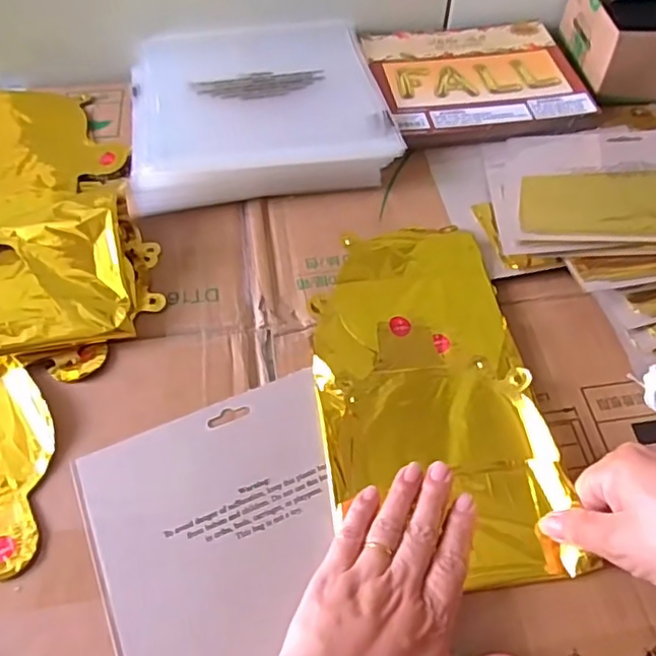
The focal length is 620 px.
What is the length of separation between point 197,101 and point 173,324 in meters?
0.240

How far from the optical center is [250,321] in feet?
1.486

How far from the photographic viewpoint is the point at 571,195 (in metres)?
0.493

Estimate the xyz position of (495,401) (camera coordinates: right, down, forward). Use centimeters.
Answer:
(11.0, 4.9, 40.7)

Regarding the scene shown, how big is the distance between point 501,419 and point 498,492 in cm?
4.7

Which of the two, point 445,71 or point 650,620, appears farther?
point 445,71

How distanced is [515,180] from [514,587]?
12.62 inches

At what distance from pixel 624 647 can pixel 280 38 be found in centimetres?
59.4

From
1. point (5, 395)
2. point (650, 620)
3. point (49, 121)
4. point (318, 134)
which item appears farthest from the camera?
point (49, 121)

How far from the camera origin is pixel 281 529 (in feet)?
1.199

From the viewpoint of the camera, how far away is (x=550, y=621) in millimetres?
339

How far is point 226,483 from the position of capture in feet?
1.243

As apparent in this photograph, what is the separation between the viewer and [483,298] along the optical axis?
450mm

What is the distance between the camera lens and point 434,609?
31.8 centimetres

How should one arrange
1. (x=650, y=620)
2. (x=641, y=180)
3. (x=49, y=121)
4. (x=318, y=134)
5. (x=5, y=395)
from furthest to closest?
(x=49, y=121) > (x=318, y=134) > (x=641, y=180) > (x=5, y=395) > (x=650, y=620)

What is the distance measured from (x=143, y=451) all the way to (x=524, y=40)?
56.1 cm

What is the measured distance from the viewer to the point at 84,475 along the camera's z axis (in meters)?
0.382

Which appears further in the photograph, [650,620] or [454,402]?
[454,402]

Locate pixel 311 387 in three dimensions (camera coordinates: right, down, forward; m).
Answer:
(-0.011, 0.040, 0.414)

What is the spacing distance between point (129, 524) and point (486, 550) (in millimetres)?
210

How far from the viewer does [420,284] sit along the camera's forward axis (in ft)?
1.516

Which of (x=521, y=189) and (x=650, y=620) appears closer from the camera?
(x=650, y=620)

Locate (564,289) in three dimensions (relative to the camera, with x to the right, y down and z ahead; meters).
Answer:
(0.178, -0.029, 0.464)
